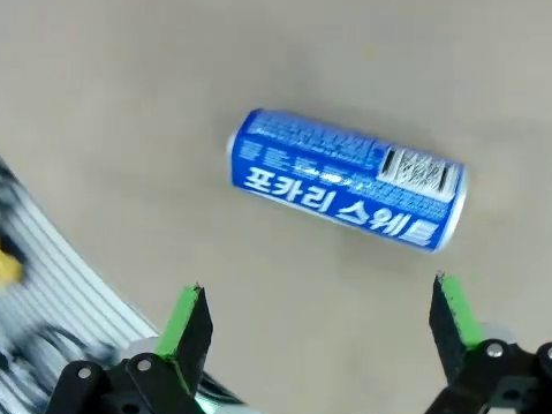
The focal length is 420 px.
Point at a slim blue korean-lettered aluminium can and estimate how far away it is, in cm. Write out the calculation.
Position in the image: (391, 190)
Edges: (230, 139), (460, 211)
Apparent span = √((460 - 230)² + (211 - 139)²) = 241 px
True span ≈ 13.0 cm
Depth = focal length · true span / apparent span = 420 · 13.0 / 241 = 22.7 cm
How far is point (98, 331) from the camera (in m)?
0.56
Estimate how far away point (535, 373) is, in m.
0.08
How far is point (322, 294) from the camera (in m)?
0.28
